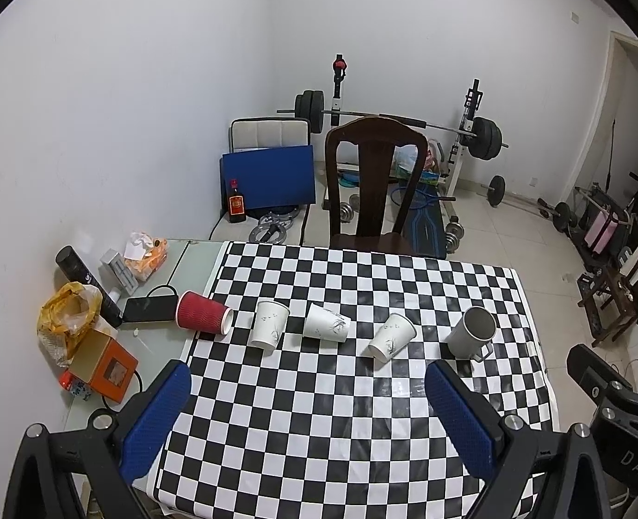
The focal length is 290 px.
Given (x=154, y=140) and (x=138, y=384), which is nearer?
(x=138, y=384)

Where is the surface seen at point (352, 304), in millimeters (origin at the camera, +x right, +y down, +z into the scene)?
(82, 108, 676)

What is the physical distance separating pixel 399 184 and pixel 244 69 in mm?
1398

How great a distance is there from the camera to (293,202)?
141.0cm

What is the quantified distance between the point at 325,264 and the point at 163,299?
0.435m

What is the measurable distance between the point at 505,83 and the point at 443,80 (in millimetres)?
586

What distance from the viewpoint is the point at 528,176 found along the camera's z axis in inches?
88.36

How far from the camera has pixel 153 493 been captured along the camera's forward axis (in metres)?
0.336

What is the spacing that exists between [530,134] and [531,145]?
0.123 meters

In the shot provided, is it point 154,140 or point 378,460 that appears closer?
point 378,460

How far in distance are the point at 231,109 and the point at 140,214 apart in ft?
2.696

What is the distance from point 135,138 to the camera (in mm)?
639

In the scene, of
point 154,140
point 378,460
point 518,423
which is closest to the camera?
point 518,423

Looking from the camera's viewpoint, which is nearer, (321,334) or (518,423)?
(518,423)

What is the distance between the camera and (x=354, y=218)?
6.541ft

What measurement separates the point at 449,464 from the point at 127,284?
35.01 inches

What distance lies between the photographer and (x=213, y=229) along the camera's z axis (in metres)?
1.320

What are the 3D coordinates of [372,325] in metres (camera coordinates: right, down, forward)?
(0.124, 0.150, 0.637)

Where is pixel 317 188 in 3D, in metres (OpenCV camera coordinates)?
(-0.013, -0.609, 2.380)

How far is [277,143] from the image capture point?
134.4 centimetres

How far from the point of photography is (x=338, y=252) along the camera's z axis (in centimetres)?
79.3

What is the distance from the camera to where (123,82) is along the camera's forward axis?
510mm

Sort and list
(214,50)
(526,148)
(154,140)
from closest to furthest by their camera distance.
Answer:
(154,140), (214,50), (526,148)
